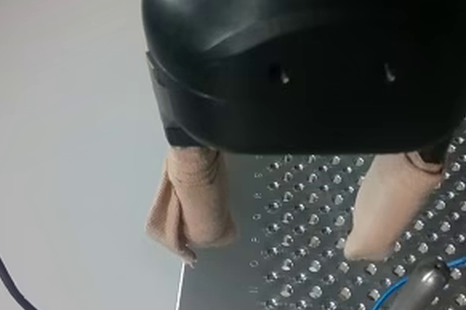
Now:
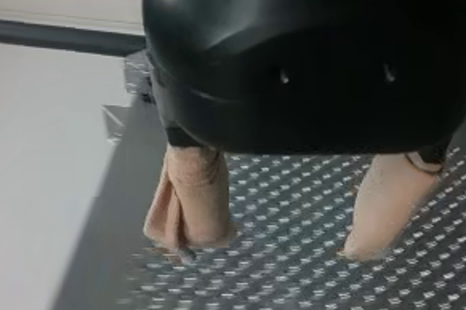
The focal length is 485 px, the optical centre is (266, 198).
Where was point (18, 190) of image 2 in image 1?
[135, 88]
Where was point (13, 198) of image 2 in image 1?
[132, 95]
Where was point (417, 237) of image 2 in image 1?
out of view
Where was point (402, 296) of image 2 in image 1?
out of view
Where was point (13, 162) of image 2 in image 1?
[123, 63]
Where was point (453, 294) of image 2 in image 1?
out of view
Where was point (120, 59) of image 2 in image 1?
out of view
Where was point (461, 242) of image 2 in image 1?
out of view
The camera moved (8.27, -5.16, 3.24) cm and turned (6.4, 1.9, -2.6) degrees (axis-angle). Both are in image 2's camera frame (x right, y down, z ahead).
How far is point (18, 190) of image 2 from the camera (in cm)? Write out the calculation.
Same point in image 1: (135, 88)
Lens distortion: small
With the camera's turn undone = (135, 88) rotated by (-6.4, -1.9, 2.6) degrees = (124, 137)
Disparity in x = 124 - 18 = 106 px
Pixels from centre = 124 - 266 = -142 px
Depth = (focal length * move right - pixels from centre * move ahead) / disparity = (485 * 8.27 - (-142) * 3.24) / 106 = (4010.95 - (-460.08)) / 106 = 4471.03 / 106 = 42.2 cm
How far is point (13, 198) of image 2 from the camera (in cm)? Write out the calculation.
Same point in image 1: (132, 95)
Lens distortion: small
With the camera's turn undone = (132, 95) rotated by (-6.4, -1.9, 2.6) degrees = (121, 144)
Disparity in x = 121 - 13 = 108 px
Pixels from centre = 121 - 266 = -145 px
Depth = (focal length * move right - pixels from centre * move ahead) / disparity = (485 * 8.27 - (-145) * 3.24) / 108 = (4010.95 - (-469.8)) / 108 = 4480.75 / 108 = 41.5 cm
